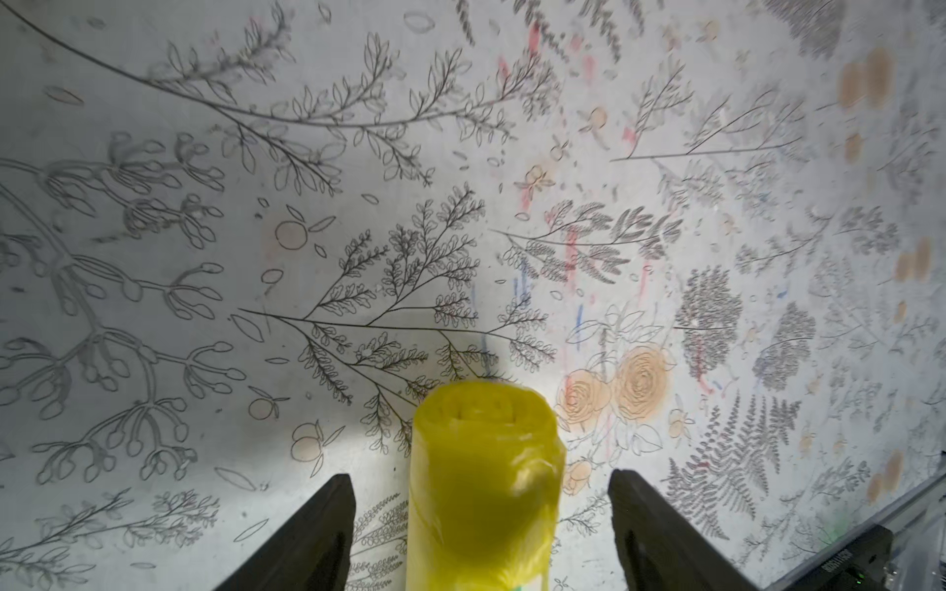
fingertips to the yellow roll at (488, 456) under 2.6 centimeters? yes
